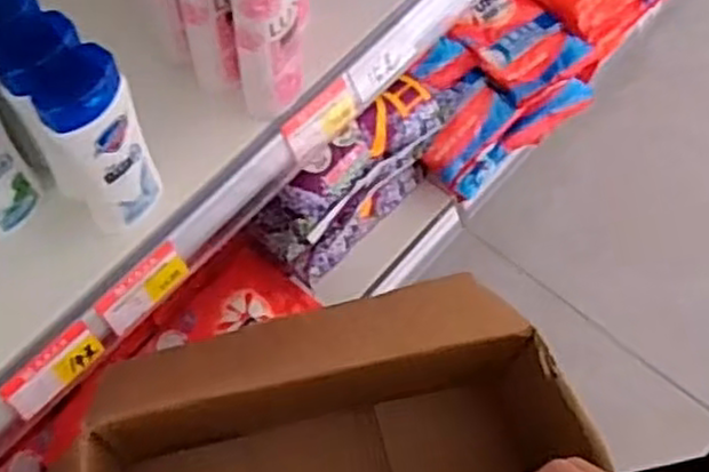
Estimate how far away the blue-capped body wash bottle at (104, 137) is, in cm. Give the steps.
Edge pixels: (64, 49), (128, 229)
True size ≈ 12.6 cm
Size in the image = √((128 − 64)² + (229 − 49)²) = 191 px
Focal length ≈ 810 px
Distance = focal length × true size / size in the image = 810 × 12.6 / 191 = 53.4 cm
